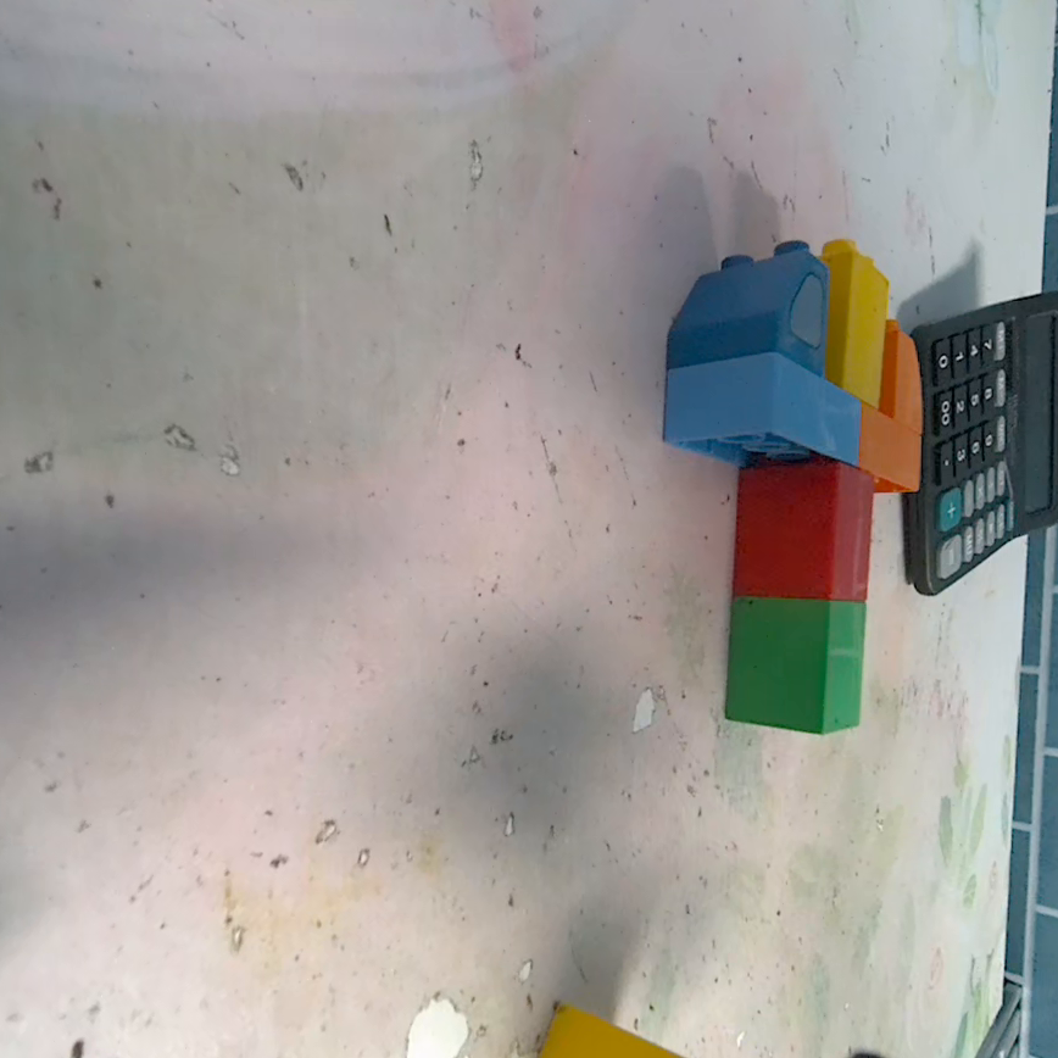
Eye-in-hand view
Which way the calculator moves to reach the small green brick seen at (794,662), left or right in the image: left.
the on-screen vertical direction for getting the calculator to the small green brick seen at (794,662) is down
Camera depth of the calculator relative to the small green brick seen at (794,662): farther.
